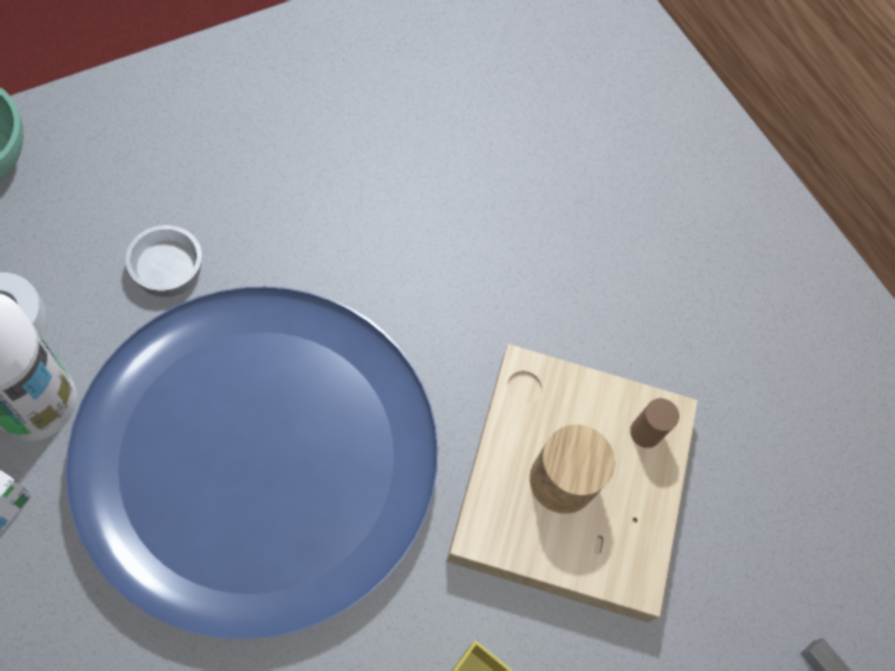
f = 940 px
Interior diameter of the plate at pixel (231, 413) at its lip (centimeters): 27 cm
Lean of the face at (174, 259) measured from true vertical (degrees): 90 degrees
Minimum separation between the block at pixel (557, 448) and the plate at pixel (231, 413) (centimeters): 2 cm
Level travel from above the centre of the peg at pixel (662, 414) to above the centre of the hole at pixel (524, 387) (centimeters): 10 cm
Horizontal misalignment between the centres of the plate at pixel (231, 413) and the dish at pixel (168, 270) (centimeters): 18 cm
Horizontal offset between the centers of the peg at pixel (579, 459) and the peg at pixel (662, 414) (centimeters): 8 cm
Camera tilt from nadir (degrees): 25 degrees
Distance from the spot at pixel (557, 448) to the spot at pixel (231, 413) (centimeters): 25 cm
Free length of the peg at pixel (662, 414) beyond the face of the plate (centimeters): 4 cm
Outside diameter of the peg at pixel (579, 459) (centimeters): 5 cm
